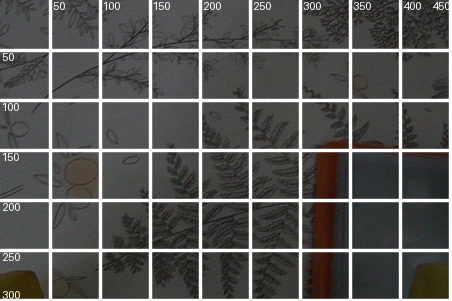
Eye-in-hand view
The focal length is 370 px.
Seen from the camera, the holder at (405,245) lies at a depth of fifteen centimetres.
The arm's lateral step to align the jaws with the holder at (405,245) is eight centimetres to the right.
